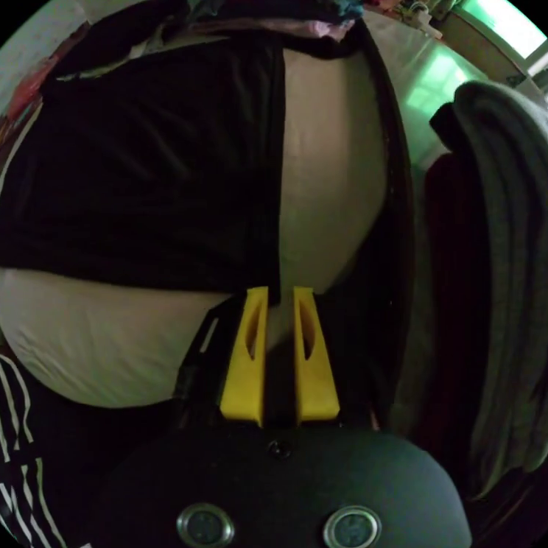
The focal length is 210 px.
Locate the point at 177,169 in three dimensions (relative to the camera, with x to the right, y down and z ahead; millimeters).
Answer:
(-113, -125, 214)

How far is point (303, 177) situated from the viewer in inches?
8.52

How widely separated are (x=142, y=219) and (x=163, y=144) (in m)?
0.100

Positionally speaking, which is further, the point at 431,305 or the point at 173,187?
the point at 173,187

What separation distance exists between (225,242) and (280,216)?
6.2 cm

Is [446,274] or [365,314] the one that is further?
[365,314]

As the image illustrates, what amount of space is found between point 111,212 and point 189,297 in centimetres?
15.5

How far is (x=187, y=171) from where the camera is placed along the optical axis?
0.214m

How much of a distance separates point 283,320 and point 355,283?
0.084 metres

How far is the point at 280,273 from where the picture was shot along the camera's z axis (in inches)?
8.13

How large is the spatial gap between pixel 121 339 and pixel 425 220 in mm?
343

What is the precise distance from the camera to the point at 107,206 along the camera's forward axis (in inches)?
8.34

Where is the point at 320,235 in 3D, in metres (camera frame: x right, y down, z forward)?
(0.048, -0.040, 0.211)

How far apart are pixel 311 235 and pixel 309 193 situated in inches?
1.87

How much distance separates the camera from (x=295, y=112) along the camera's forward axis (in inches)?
8.88

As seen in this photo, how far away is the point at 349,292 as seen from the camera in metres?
0.205

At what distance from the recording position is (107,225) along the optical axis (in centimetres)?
21.1

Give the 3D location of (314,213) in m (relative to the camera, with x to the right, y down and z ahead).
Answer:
(0.042, -0.064, 0.213)

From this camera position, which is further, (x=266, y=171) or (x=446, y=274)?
(x=266, y=171)

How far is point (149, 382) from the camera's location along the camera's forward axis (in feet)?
0.656

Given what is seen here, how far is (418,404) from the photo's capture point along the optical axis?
13.5 centimetres
